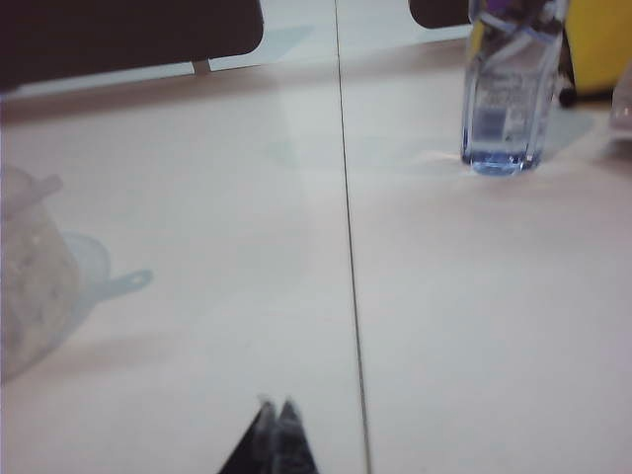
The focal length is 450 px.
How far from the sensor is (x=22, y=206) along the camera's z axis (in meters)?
0.282

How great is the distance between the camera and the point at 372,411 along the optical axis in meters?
0.216

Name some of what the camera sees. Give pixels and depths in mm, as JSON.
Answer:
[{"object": "bottle", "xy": [509, 88], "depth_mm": 323}]

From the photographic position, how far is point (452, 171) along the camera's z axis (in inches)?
14.57

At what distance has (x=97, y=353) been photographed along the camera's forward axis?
270 millimetres

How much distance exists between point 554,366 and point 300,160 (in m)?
0.275

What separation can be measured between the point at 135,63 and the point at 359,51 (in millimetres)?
321

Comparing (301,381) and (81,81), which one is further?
(81,81)

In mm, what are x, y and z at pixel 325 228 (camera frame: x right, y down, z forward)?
(3, -5, 334)

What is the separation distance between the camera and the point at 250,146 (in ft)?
1.498

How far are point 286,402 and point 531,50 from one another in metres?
0.272

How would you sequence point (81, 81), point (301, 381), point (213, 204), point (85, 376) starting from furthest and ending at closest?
point (81, 81), point (213, 204), point (85, 376), point (301, 381)

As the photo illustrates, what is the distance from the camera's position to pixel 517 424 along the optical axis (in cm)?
20.1

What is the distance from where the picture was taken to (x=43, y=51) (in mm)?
636

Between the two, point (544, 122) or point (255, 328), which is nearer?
point (255, 328)

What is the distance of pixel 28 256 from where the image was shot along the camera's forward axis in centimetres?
28.9

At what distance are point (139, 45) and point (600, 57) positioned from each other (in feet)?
1.855

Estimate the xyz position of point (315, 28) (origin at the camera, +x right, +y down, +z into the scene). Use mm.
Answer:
(-11, -357, 776)
